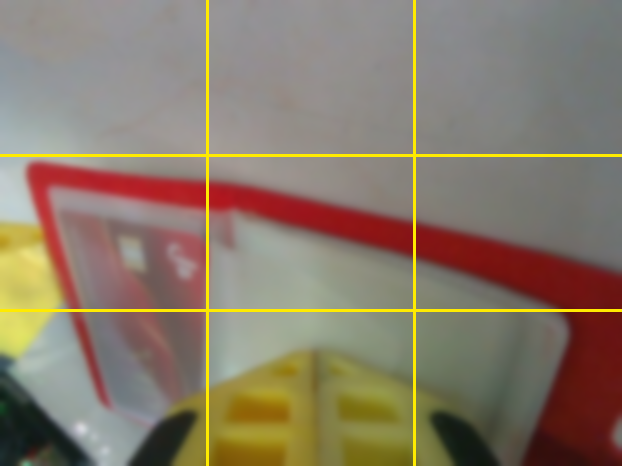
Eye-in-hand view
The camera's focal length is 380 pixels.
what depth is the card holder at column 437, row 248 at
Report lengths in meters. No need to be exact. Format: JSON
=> {"answer_m": 0.07}
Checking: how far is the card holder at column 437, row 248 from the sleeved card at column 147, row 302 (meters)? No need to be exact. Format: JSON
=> {"answer_m": 0.09}
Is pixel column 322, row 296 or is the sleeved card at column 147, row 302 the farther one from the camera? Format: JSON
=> {"answer": "sleeved card at column 147, row 302"}
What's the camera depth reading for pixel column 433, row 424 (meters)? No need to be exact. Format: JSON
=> {"answer_m": 0.06}
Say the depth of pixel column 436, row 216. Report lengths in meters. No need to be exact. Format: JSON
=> {"answer_m": 0.07}
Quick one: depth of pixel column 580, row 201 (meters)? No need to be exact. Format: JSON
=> {"answer_m": 0.06}
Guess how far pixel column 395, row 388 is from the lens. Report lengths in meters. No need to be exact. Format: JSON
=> {"answer_m": 0.07}
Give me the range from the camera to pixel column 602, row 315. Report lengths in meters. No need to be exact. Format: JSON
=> {"answer_m": 0.06}
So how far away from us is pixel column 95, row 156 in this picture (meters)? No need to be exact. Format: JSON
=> {"answer_m": 0.13}
